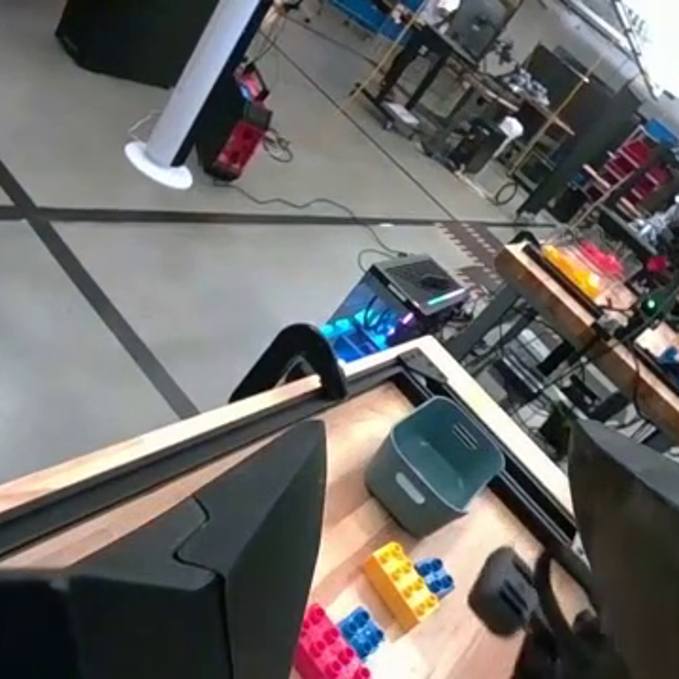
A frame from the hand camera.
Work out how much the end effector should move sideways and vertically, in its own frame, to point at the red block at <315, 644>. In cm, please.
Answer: It's 6.5 centimeters left and 26.7 centimeters down.
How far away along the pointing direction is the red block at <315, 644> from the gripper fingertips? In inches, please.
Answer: Around 8.4 inches to go.
